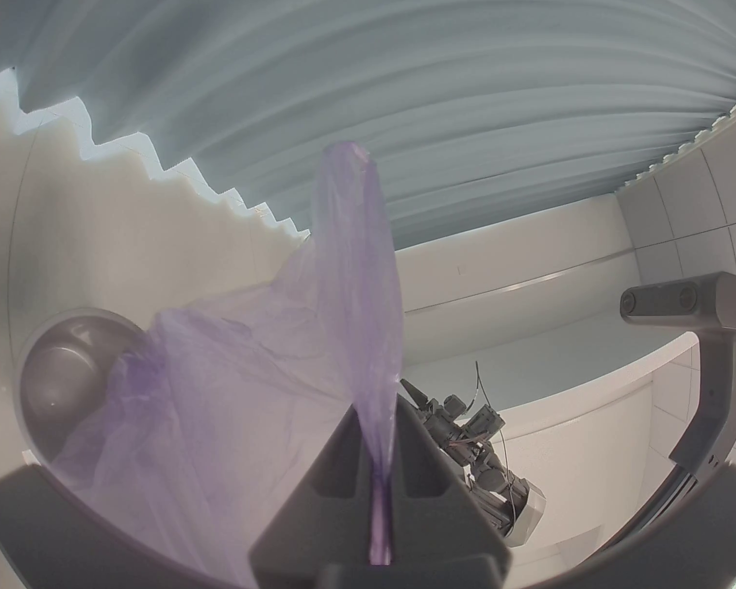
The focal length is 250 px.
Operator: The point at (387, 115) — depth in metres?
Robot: The point at (387, 115) lies at roughly 0.555 metres from the camera.
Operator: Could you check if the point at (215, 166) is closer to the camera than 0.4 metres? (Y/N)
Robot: N
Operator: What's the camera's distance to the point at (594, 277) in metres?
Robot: The camera is separated from the point at (594, 277) by 1.893 metres.
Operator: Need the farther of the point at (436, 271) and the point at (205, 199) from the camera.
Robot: Of the pair the point at (436, 271) and the point at (205, 199), the one farther out is the point at (436, 271).
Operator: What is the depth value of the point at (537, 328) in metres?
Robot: In this image, the depth of the point at (537, 328) is roughly 2.047 metres.
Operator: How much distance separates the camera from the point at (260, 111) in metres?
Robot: The depth of the point at (260, 111) is 0.432 metres.
